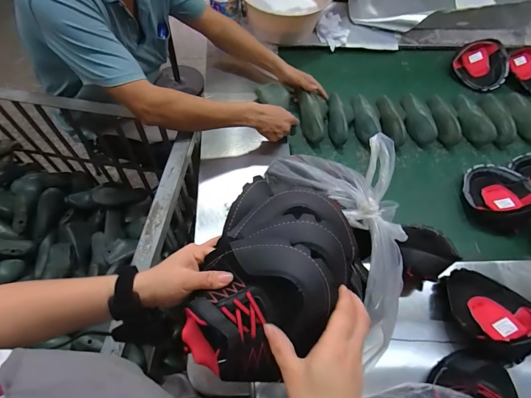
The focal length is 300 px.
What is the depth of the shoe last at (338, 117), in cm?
89.4
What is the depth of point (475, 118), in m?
0.875
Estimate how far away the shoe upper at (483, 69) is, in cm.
101.4
